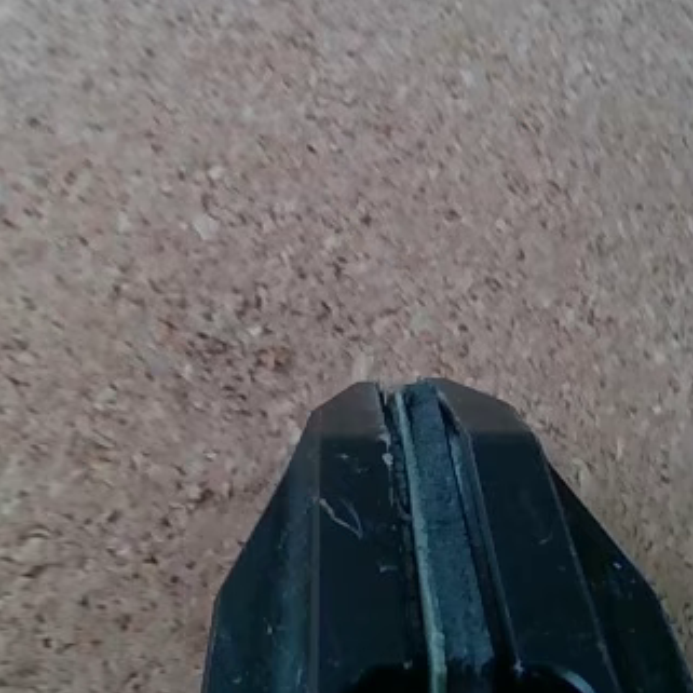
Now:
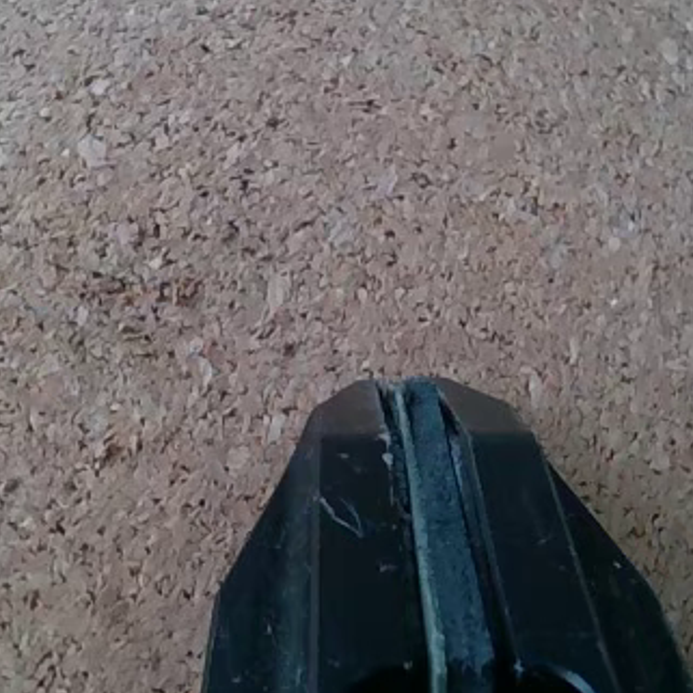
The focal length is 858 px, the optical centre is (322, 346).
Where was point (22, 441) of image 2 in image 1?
[126, 477]
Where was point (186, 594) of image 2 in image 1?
hidden
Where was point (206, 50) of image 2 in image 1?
[312, 151]
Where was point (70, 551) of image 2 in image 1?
[161, 581]
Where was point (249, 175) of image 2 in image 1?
[343, 264]
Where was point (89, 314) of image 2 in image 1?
[194, 370]
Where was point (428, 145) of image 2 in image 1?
[501, 254]
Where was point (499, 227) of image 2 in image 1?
[559, 333]
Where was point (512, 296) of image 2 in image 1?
[568, 395]
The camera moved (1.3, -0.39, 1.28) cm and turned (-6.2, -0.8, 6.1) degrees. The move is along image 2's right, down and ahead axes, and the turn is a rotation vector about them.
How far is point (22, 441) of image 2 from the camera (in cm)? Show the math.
Same point in image 1: (126, 477)
Lens distortion: small
Without the rotation = (126, 477) rotated by (6.2, 0.8, -6.1) degrees = (151, 402)
Shift in x = 151 − 22 = 129 px
Pixels from centre = 151 − 322 = -171 px
Depth = (focal length × move right − pixels from centre × move ahead) ÷ shift = (858 × 1.3 − (-171) × 1.28) ÷ 129 = (1115.4 − (-218.88)) ÷ 129 = 1334.28 ÷ 129 = 10.3 cm
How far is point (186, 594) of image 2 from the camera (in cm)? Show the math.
Same point in image 1: hidden, so can't triangulate
Estimated depth ≈ 9.8 cm
